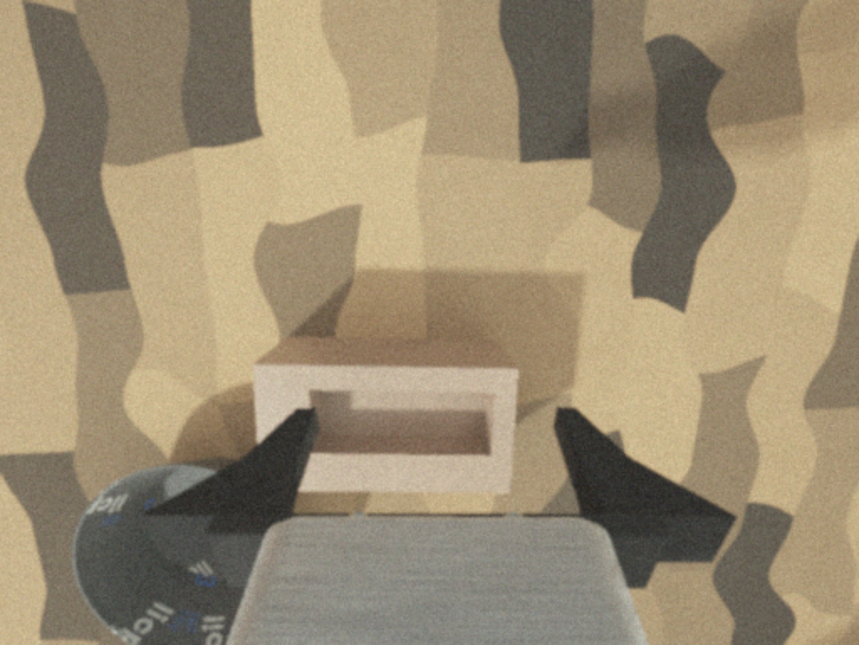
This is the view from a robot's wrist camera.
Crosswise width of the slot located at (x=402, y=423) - 4 centimeters
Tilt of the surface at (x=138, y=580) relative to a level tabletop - 66°
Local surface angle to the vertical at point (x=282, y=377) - 90°
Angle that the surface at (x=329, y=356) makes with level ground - 89°
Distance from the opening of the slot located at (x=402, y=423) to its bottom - 2 centimeters
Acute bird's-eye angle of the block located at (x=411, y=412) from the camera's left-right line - 1°
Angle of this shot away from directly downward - 11°
